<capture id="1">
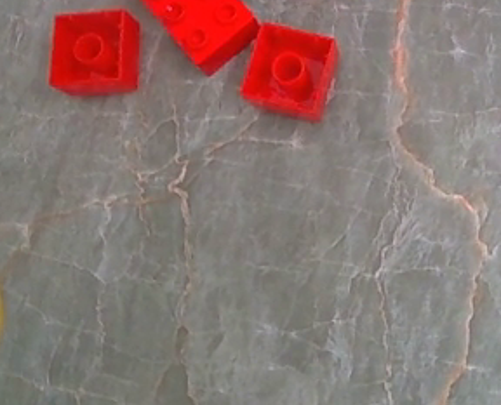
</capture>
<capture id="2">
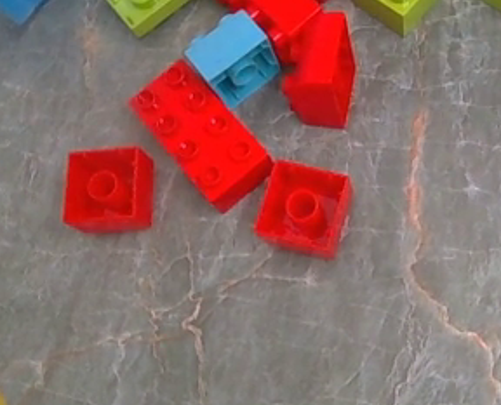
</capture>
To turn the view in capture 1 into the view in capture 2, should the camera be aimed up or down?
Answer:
up
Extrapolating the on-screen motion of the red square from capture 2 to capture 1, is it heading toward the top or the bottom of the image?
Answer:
the top
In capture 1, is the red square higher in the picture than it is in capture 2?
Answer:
yes
